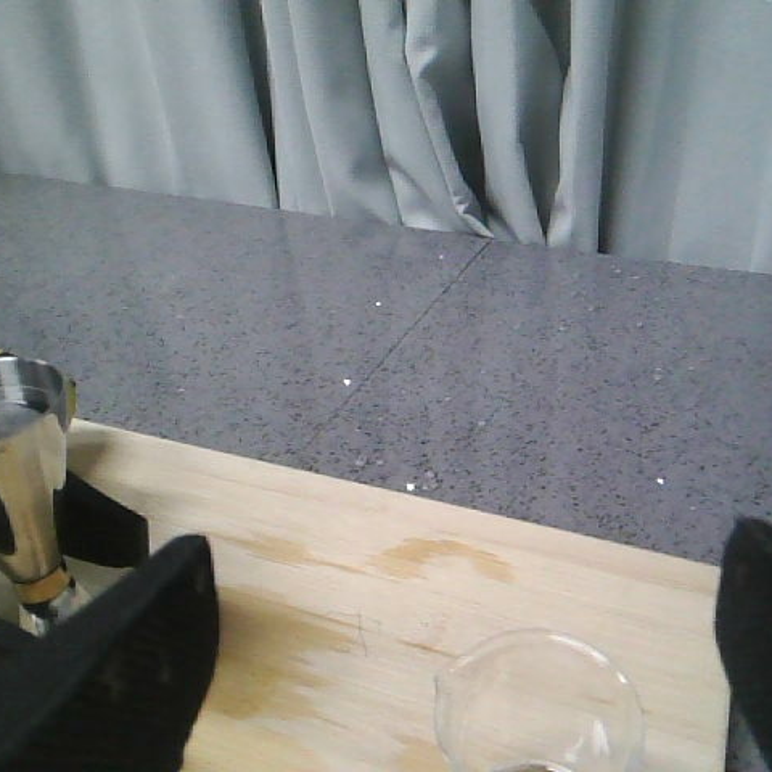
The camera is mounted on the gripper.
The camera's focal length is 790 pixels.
Along the gripper's pointing direction, the jigger lies ahead of the fingertips by 10.2 cm.
Relative to the gripper, the jigger is on the left.
